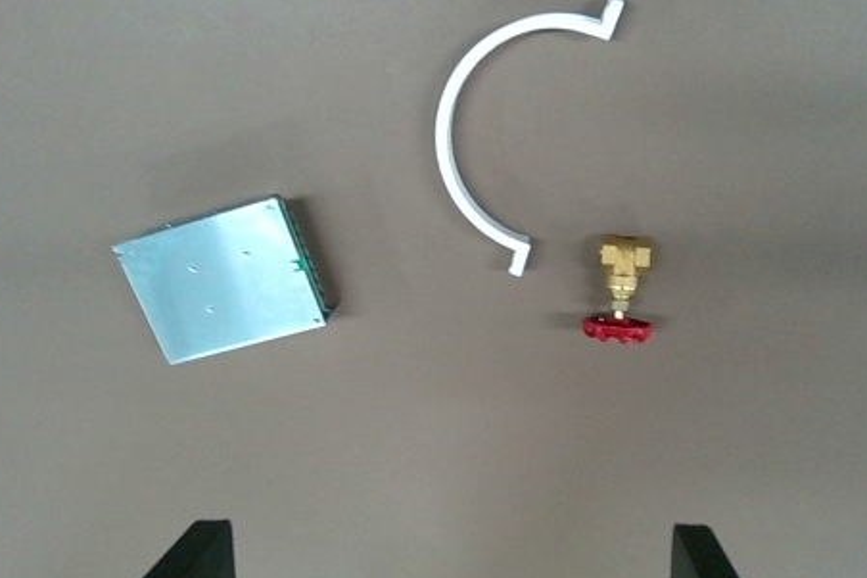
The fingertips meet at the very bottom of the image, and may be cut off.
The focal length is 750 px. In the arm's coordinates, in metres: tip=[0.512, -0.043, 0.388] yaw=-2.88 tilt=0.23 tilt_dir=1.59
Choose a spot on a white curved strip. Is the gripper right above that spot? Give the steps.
White curved strip: pixel (589, 25)
Going straight down, the gripper lands at: (514, 201)
Error right in the image ≈ 0.050 m
Error up in the image ≈ 0.120 m
Image right, in the arm's axes = (cos(yaw), sin(yaw)) = (cos(-2.88), sin(-2.88)) = (-0.966, -0.259)
Image up, in the arm's axes = (-sin(yaw), cos(yaw)) = (0.259, -0.966)
Move = error right × image right + error up × image up = 0.050 × (-0.966, -0.259) + 0.120 × (0.259, -0.966) = (-0.017, -0.129) m
Goal = tip + move = (0.512, -0.043) + (-0.017, -0.129) = (0.495, -0.172) m
Distance to move = √((-0.017)² + (-0.129)²) = 0.130 m
Lined up (within 0.02 m)? 0.130 ≥ 0.02, so no
